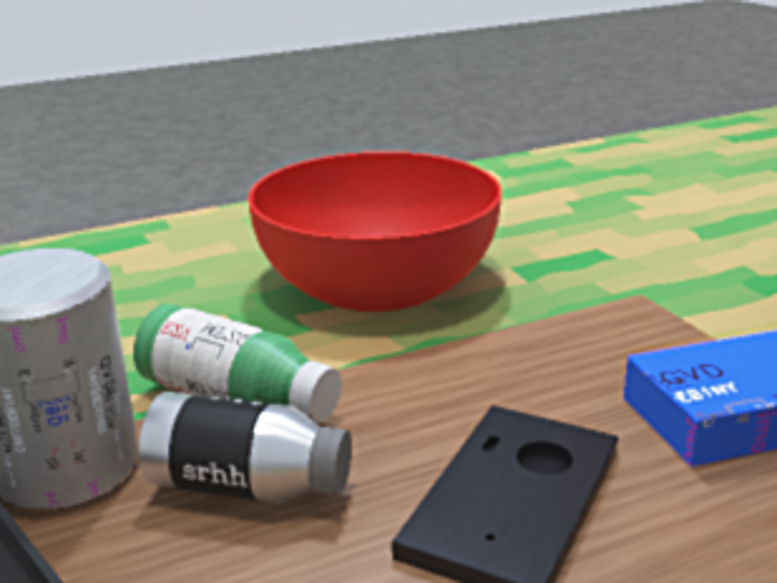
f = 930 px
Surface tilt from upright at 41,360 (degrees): 0°
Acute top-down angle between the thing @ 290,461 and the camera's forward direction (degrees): 77°
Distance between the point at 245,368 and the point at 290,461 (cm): 7.9 centimetres
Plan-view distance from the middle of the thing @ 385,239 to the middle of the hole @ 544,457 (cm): 24.5 centimetres
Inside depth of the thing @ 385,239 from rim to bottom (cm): 6.6 centimetres
